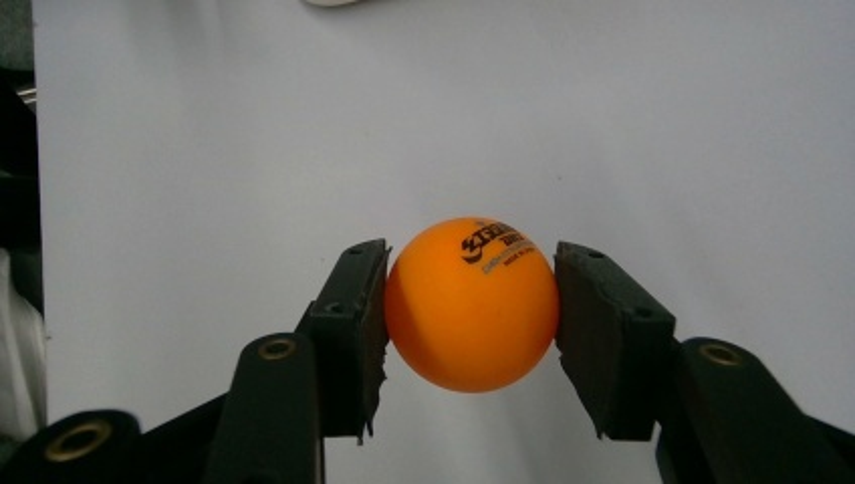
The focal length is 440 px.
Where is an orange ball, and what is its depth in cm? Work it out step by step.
Location: (470, 283)
Edge pixels: (471, 218), (471, 390)
Apparent span = 390 - 218 = 172 px
Real span ≈ 3.1 cm
Distance = focal length · real span / apparent span = 440 · 3.1 / 172 = 7.9 cm
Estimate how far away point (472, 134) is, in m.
0.237
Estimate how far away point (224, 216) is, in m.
0.222
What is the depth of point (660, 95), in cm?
24.3
